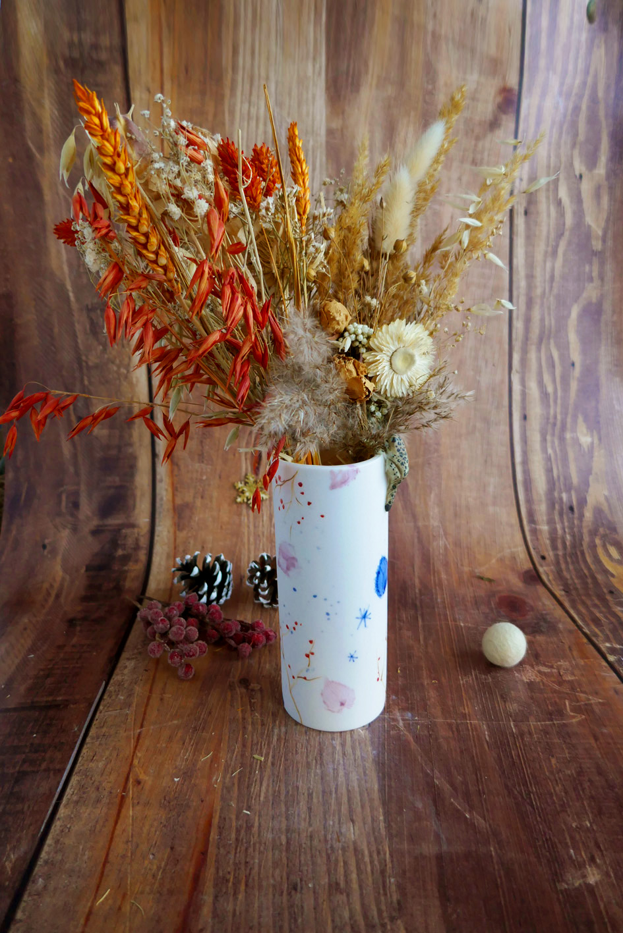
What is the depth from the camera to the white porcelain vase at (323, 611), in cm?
44.0
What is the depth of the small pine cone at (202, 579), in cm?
59.0
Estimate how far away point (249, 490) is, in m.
0.668
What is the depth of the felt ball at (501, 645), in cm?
49.5
